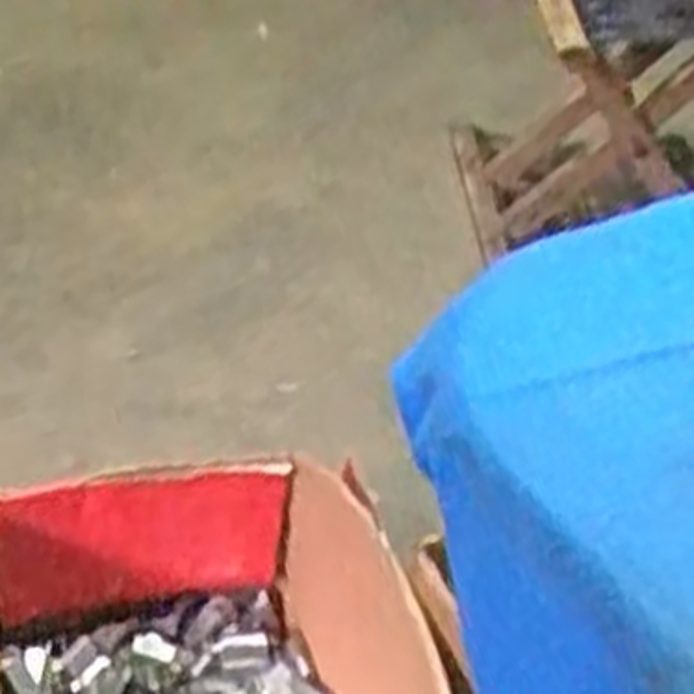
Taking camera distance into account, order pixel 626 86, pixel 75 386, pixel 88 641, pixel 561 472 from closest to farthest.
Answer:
pixel 561 472, pixel 88 641, pixel 75 386, pixel 626 86

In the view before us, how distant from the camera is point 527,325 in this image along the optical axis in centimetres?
52.9

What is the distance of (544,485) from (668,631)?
63 millimetres

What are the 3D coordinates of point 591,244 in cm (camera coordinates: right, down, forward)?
(9.1, -3.8, 57.4)

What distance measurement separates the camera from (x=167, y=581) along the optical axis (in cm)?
114.6

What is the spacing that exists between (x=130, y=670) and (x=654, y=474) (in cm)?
71.8

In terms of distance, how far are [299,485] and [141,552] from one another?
13.1cm

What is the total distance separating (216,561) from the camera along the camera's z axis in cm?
115.0

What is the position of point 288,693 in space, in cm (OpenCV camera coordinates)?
(-4.4, 26.1, 111.3)

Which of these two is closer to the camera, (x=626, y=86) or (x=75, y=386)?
(x=75, y=386)

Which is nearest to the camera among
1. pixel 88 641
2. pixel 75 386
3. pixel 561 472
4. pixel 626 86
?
pixel 561 472

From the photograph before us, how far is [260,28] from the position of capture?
2108 millimetres

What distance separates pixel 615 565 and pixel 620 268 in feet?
0.47

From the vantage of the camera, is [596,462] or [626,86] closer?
[596,462]

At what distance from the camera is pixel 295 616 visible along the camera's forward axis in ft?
3.89

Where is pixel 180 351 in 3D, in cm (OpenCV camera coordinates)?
(-16.7, 0.5, 148.9)

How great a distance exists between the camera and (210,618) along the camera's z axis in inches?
45.74

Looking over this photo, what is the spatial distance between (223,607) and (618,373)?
27.60 inches

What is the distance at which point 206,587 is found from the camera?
1.16 m

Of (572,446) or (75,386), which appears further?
(75,386)

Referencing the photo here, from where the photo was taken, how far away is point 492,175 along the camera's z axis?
5.774 feet

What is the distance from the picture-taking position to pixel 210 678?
1121 millimetres

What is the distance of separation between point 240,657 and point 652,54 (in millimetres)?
807
